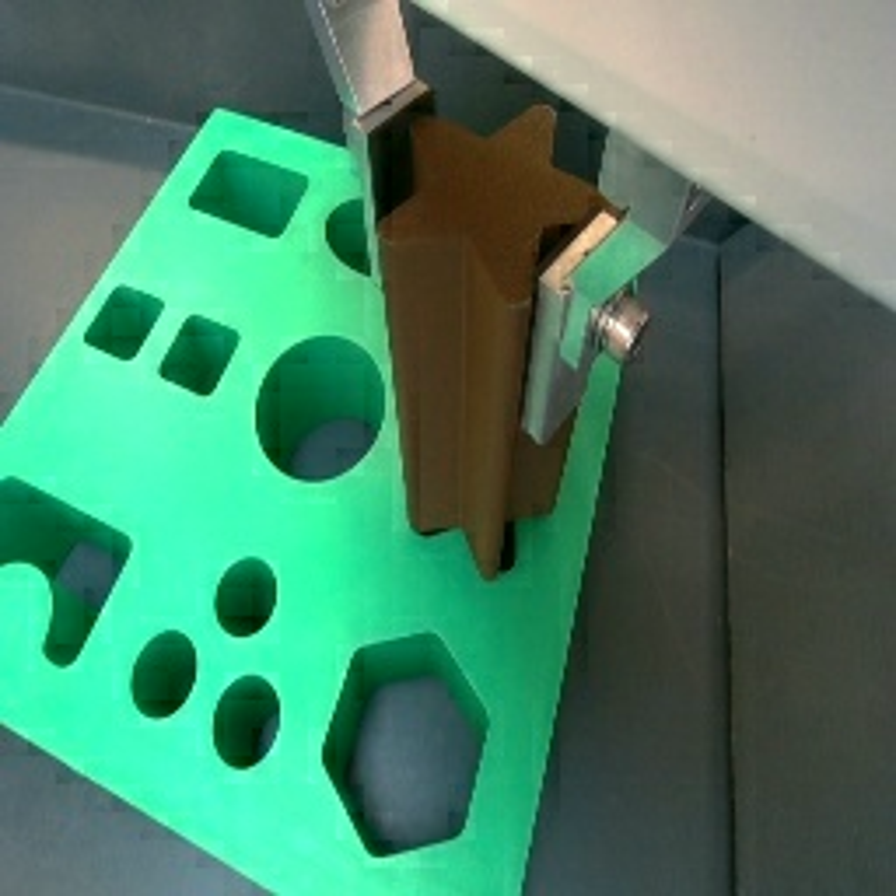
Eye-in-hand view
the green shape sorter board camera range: 19 centimetres
